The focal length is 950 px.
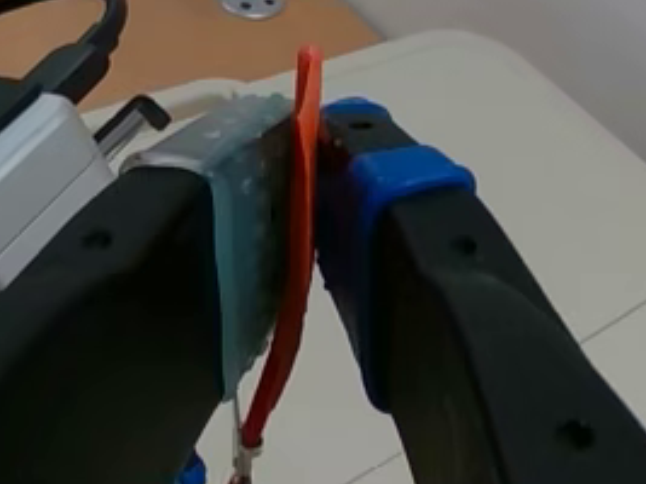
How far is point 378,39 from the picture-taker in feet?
3.443

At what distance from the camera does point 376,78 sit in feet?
2.170

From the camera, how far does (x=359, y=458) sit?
1.550 ft

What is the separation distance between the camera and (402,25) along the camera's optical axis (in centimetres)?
102.0

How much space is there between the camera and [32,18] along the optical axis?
0.991 metres

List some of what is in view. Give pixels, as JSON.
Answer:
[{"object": "orange handle", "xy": [303, 240]}]

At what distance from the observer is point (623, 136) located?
822mm

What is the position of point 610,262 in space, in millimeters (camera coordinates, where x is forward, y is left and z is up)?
(578, -177, -13)

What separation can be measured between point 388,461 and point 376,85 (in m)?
0.280

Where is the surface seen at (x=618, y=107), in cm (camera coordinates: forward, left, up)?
(81.5, -26.2, 11.8)

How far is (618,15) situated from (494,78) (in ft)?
0.554

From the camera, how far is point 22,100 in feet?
0.671

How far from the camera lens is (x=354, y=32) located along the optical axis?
3.458 ft
